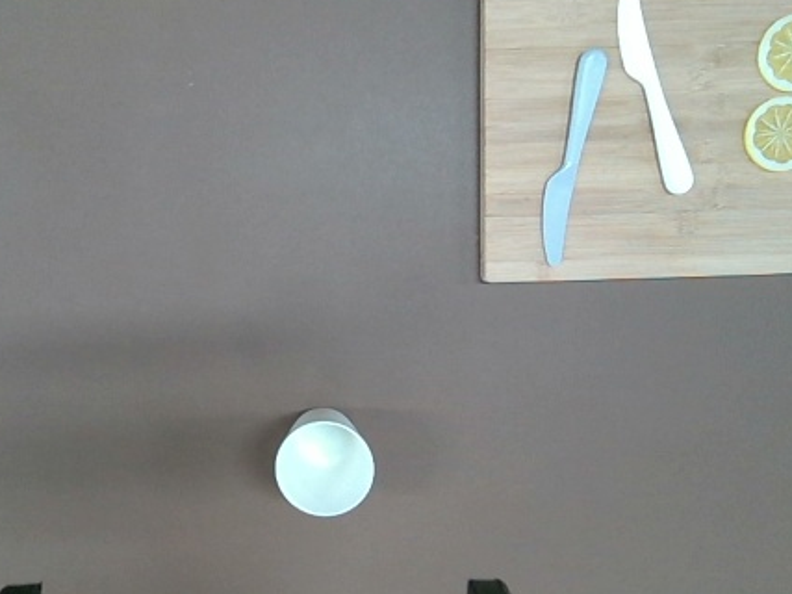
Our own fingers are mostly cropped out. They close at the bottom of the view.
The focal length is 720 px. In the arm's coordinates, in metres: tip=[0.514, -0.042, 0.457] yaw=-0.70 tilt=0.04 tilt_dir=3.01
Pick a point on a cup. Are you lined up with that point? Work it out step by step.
Cup: pixel (325, 466)
Spot straight below the gripper: (304, 326)
Error right in the picture ≈ 0.016 m
Error up in the picture ≈ -0.106 m
Picture right, in the arm's axes = (cos(yaw), sin(yaw)) = (cos(-0.70), sin(-0.70)) = (0.765, -0.644)
Picture up, in the arm's axes = (-sin(yaw), cos(yaw)) = (0.644, 0.765)
Move = error right × picture right + error up × picture up = 0.016 × (0.765, -0.644) + (-0.106) × (0.644, 0.765) = (-0.056, -0.091) m
Goal = tip + move = (0.514, -0.042) + (-0.056, -0.091) = (0.458, -0.133) m
Length of the move = √((-0.056)² + (-0.091)²) = 0.107 m
Lined up (within 0.02 m)? 0.107 ≥ 0.02, so no
